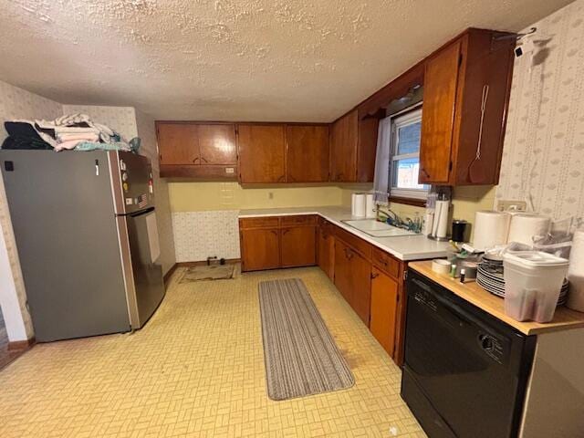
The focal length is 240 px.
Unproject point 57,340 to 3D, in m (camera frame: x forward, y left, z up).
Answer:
(2.11, 2.03, -1.05)

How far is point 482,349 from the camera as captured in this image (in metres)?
0.96

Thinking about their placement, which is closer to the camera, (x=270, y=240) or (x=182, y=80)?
(x=182, y=80)

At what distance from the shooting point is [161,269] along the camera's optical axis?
281 centimetres

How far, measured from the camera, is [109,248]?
6.70 ft

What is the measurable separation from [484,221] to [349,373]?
1.33m

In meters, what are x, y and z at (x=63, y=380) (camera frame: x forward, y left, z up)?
(1.70, 1.60, -1.13)

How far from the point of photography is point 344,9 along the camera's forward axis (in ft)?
3.87

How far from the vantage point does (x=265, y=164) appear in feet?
11.8

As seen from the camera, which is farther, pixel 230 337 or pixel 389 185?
pixel 389 185

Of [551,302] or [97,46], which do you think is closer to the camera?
[551,302]

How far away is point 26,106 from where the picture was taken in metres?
2.13

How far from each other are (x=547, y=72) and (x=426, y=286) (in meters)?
1.35

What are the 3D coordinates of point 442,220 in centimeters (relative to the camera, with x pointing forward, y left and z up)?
(186, -115, -1)

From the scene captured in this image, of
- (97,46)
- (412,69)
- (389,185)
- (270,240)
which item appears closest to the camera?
(97,46)

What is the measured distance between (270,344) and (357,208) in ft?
6.01

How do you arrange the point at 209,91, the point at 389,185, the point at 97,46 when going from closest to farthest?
the point at 97,46, the point at 209,91, the point at 389,185

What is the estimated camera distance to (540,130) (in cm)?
137

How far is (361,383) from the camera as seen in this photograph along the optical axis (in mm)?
1634

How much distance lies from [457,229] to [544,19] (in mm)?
1239

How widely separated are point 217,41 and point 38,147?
175 centimetres

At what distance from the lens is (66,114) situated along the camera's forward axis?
2596mm

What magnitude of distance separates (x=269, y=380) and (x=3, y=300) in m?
2.24
